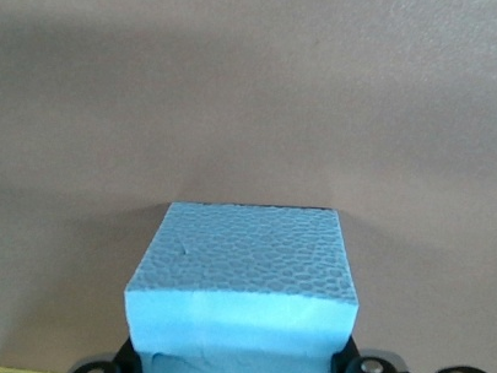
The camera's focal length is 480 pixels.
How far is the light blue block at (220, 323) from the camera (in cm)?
12.1
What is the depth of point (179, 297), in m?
0.115
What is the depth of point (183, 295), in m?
0.115
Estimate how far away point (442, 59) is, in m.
0.163
